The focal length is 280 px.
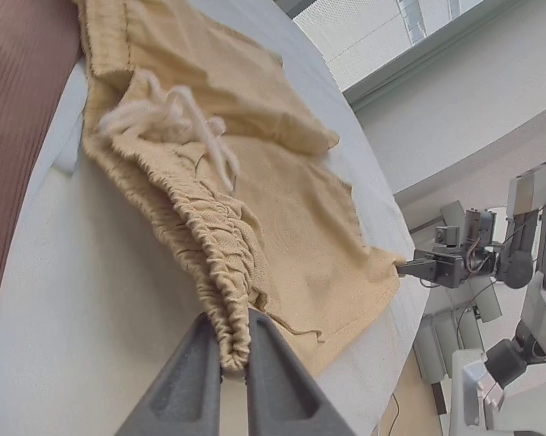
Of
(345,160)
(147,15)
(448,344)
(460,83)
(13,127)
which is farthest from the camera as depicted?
(448,344)

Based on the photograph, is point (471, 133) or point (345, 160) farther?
point (471, 133)

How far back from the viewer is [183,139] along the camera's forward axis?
0.146 m

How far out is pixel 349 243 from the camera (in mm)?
390

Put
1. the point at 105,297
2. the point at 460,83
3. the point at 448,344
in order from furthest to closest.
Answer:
the point at 448,344
the point at 460,83
the point at 105,297

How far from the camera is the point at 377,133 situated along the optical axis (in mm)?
2108

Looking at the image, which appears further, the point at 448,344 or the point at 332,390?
the point at 448,344

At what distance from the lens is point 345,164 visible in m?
0.615

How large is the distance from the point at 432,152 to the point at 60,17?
2280mm

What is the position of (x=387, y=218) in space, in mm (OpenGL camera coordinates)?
(335, -8, -808)

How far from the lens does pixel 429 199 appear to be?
2.469 m

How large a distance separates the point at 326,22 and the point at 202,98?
65.84 inches

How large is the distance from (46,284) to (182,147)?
95 millimetres

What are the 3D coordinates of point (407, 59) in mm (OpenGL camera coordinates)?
(1046, 1124, -1796)

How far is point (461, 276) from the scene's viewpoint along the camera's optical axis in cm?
44.0

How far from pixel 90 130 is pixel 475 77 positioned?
2.443 metres

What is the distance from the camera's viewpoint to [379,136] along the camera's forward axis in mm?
2102

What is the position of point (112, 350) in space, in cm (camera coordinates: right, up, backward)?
(-7.2, -6.5, -11.4)

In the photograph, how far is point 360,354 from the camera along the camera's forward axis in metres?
0.334

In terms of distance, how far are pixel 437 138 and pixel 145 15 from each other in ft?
7.315

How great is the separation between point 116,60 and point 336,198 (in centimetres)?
34.1

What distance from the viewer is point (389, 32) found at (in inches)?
64.51

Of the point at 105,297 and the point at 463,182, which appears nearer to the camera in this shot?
the point at 105,297
